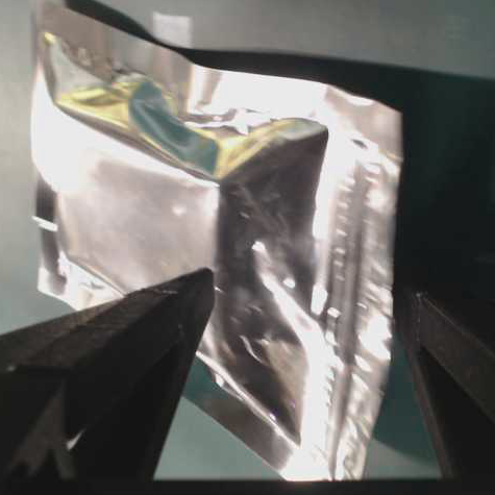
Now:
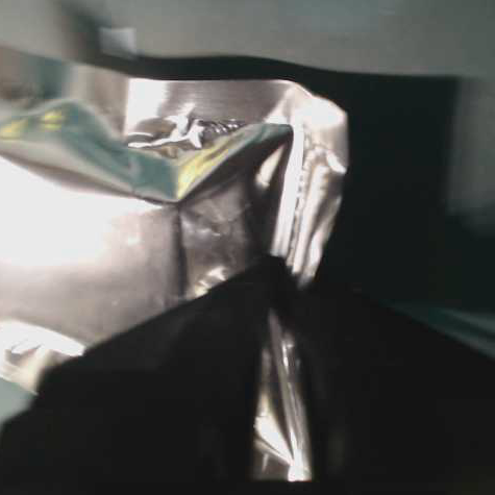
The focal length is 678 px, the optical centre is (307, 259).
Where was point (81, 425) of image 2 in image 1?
on the gripper
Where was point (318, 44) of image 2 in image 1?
[392, 42]
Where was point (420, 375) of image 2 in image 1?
on the gripper
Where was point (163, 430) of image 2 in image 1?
on the gripper
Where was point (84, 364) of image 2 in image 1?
on the gripper
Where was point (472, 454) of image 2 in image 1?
on the gripper
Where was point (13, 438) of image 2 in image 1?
on the gripper
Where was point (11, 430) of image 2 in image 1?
on the gripper
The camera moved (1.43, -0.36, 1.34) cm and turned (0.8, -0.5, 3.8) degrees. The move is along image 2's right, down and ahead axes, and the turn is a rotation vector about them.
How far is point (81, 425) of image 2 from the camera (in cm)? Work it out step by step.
Match in image 1: it moves with the camera, so can't triangulate
Depth ≈ 7.9 cm
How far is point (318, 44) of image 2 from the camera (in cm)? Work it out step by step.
Match in image 1: (392, 42)
Lens distortion: small
Without the rotation = (392, 42) rotated by (-0.8, 0.5, -3.8) degrees = (383, 47)
Parallax in x = 383 − 318 = 65 px
Pixels from centre = 383 − 307 = 76 px
Depth = (focal length × move right − pixels from centre × move ahead) / parallax = (678 × 1.43 − 76 × 1.34) / 65 = (969.54 − 101.84) / 65 = 867.7 / 65 = 13.3 cm
